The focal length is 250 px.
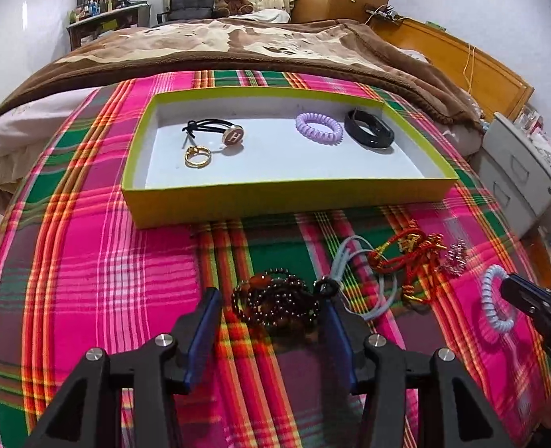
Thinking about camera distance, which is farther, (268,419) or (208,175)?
(208,175)

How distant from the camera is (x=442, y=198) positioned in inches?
8.23

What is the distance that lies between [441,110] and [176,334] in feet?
2.920

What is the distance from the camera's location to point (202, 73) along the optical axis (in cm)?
32.1

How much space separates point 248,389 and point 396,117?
0.313 meters

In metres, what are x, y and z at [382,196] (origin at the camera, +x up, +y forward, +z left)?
(0.022, 0.177, -0.083)

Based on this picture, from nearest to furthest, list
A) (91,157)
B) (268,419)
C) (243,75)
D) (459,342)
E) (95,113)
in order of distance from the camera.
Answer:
(268,419) < (459,342) < (91,157) < (95,113) < (243,75)

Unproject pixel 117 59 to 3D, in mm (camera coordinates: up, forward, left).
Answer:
(500, 497, 471)

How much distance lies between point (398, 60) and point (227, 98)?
1142 millimetres

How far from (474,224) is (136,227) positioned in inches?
12.47

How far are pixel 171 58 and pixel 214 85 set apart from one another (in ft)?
0.777

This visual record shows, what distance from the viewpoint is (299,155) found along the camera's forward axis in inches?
8.27

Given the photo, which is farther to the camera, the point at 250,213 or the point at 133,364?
the point at 250,213

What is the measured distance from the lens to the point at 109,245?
0.130 metres

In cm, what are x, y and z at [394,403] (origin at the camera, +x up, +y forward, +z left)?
(-4.9, 4.8, -3.3)

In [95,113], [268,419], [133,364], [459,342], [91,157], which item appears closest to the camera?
[133,364]

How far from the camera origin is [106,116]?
0.737 feet

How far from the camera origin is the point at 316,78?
14.48 inches

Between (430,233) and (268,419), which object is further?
(430,233)

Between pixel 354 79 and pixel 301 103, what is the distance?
369 millimetres

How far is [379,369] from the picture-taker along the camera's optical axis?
6.2 cm

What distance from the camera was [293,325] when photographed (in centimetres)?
11.5

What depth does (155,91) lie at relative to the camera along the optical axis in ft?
0.896
